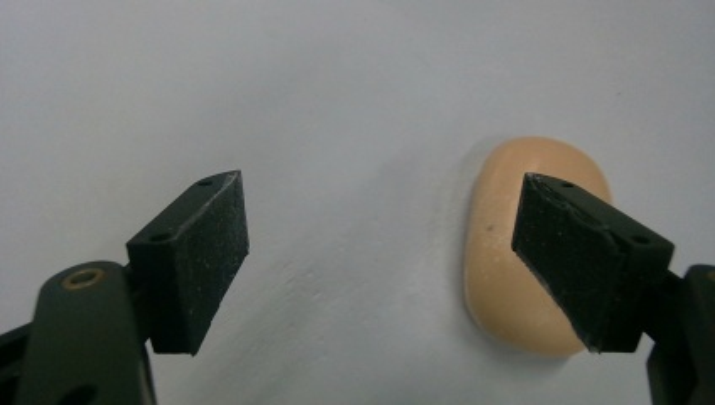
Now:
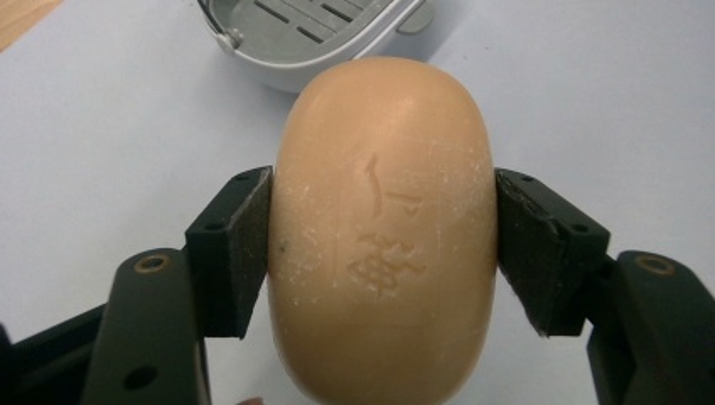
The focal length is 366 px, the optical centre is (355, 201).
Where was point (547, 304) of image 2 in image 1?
on the gripper
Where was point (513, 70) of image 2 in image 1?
out of view
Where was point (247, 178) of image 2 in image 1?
on the gripper
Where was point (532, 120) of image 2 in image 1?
out of view
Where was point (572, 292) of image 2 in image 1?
on the gripper
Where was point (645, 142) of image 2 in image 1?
out of view
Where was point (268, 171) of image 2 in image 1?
on the gripper
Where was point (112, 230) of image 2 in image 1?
out of view
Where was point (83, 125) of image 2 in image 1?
out of view
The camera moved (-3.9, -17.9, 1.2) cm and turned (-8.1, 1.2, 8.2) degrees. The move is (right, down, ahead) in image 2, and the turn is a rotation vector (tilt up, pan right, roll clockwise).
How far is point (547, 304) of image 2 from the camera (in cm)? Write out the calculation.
Match in image 1: it moves with the camera, so can't triangulate
Depth ~ 7.8 cm
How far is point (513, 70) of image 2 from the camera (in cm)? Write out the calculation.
Match in image 1: out of view, so can't triangulate
Depth ~ 20.3 cm
